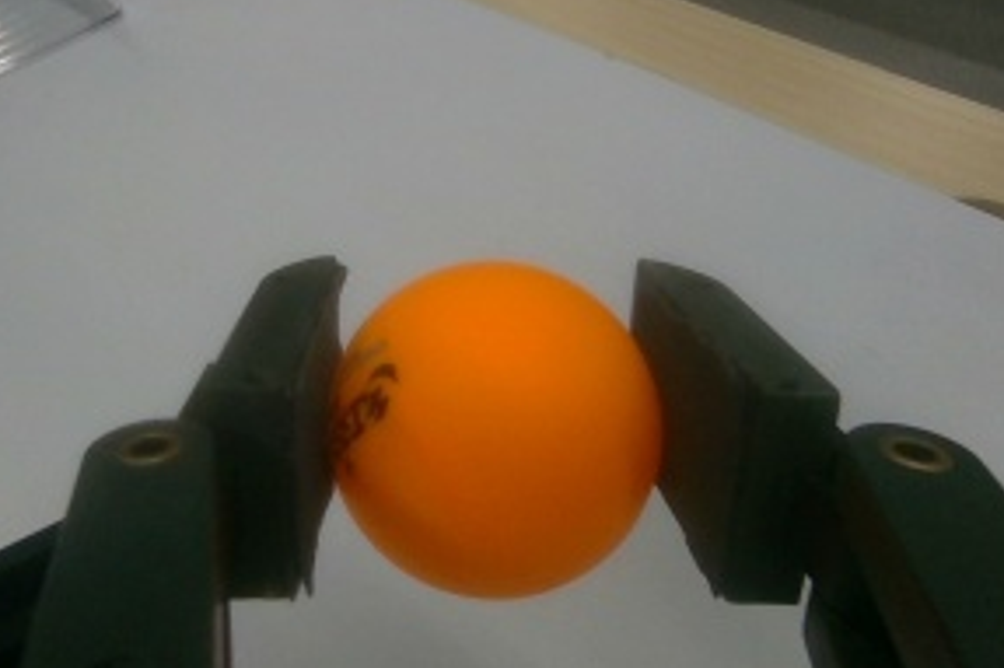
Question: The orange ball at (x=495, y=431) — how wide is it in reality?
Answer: 3.5 centimeters.

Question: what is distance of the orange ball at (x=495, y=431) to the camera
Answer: 7.4 centimeters.

